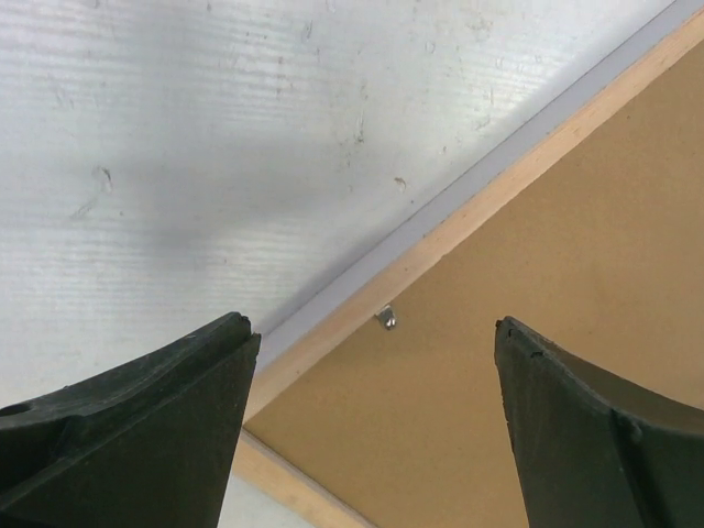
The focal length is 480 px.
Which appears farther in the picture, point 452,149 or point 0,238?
point 452,149

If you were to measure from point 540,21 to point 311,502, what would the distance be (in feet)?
0.881

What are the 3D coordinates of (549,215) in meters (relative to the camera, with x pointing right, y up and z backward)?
(0.104, 0.026, -0.243)

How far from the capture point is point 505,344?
0.132 m

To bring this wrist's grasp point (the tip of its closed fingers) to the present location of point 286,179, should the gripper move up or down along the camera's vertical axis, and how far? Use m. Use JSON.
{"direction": "up", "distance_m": 0.053}

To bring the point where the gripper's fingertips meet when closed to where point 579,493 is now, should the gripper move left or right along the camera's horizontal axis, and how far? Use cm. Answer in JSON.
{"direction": "right", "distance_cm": 3.3}

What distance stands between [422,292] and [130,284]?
5.15 inches

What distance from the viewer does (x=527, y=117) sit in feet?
0.725

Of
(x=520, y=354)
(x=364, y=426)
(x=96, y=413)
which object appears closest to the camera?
(x=96, y=413)

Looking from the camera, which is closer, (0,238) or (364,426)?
(0,238)

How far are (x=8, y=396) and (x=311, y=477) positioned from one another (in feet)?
0.482

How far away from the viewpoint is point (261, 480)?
245 mm

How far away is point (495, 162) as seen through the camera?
0.219m

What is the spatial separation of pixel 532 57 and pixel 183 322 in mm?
194

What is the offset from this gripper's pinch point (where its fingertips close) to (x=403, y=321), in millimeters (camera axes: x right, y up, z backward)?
(20, -11, -92)

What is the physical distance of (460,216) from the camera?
21.7 centimetres

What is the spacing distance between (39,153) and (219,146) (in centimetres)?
5.9

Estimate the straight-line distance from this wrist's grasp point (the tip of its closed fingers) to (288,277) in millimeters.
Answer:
74

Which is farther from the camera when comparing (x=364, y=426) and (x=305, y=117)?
(x=364, y=426)

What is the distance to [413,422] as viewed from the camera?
270 mm

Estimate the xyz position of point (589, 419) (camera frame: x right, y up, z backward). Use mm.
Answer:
(39, -26, -75)

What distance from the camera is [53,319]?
19.0cm

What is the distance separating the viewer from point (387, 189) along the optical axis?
8.35 inches

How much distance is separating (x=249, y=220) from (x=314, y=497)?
0.532 ft

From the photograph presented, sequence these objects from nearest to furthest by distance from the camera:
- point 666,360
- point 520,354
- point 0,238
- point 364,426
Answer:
1. point 520,354
2. point 0,238
3. point 364,426
4. point 666,360

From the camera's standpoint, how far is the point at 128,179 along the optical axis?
0.180 metres

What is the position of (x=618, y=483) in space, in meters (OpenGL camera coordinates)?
(0.038, -0.032, -0.065)
